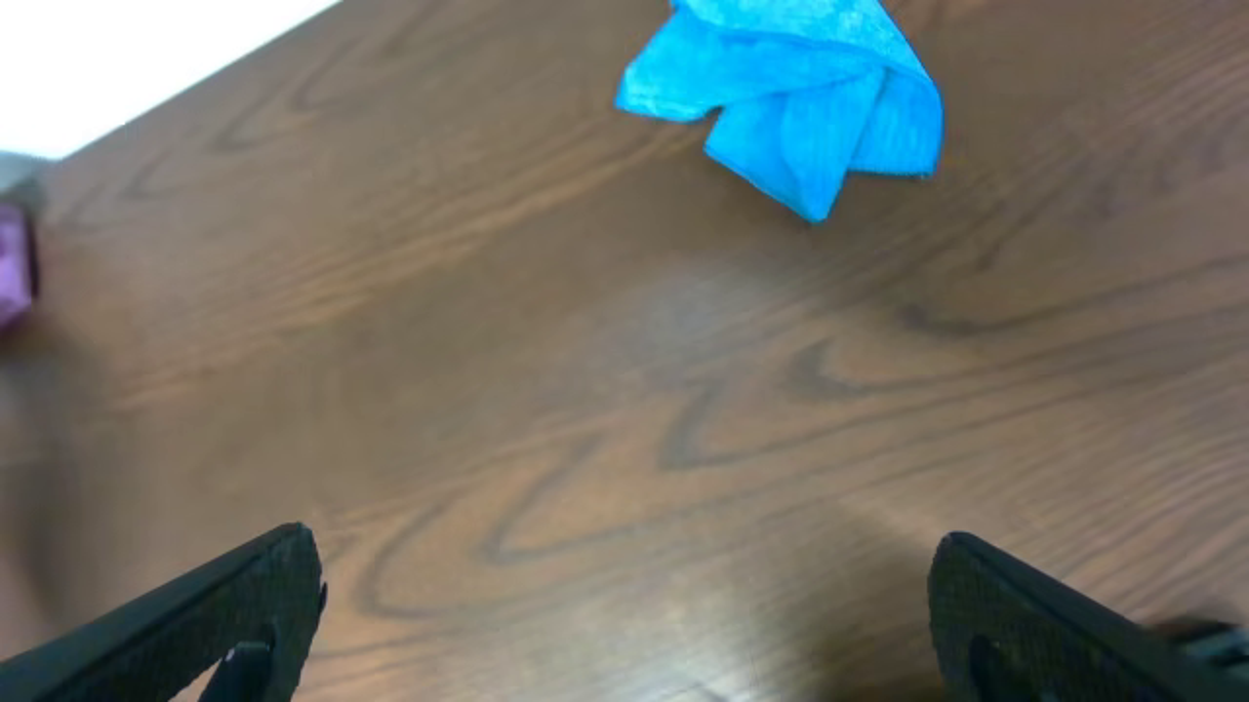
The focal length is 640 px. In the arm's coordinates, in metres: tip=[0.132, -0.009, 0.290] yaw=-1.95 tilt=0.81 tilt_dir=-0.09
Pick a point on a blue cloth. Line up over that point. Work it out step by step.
Blue cloth: at (808, 69)
Going straight down, the gripper lands at: (771, 571)
Offset right in the image ≈ 0.051 m
Offset up in the image ≈ 0.322 m
Image right, in the arm's axes = (cos(yaw), sin(yaw)) = (cos(-1.95), sin(-1.95)) = (-0.370, -0.929)
Image up, in the arm's axes = (-sin(yaw), cos(yaw)) = (0.929, -0.370)
Move = offset right × image right + offset up × image up = 0.051 × (-0.370, -0.929) + 0.322 × (0.929, -0.370) = (0.280, -0.167) m
New position = tip + move = (0.132, -0.009) + (0.280, -0.167) = (0.412, -0.176) m
Length of the move = √(0.280² + (-0.167)²) = 0.326 m
Lined up to begin with (within 0.02 m)? 0.326 ≥ 0.02, so no
